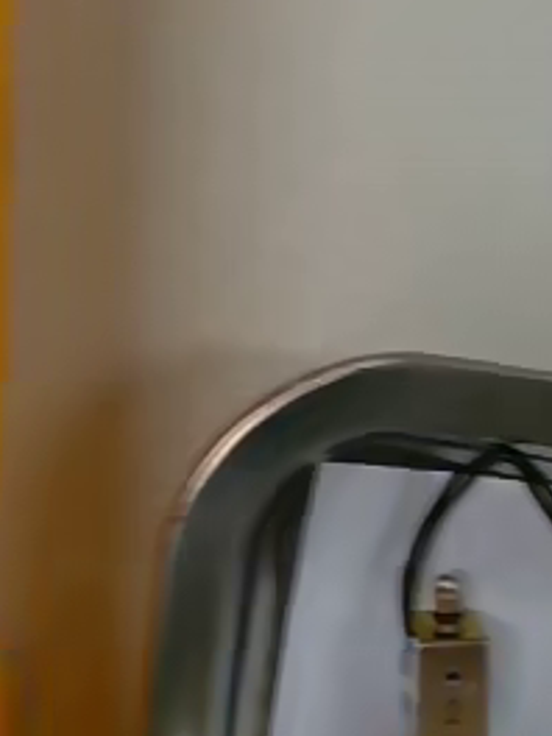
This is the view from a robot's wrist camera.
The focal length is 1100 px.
1. What's the camera's distance to point 383,93? Reply in plain English.
Approximately 7.7 inches.
2. How much distance separates the camera from point 154,427? Reply in plain English.
That's 7.9 inches.
3. Quick one: depth of point 76,611? Reply in plain English.
8.1 inches from the camera.
4. Give me the range from the camera to point 282,48. Reply in plain English.
I'd estimate 7.6 inches.
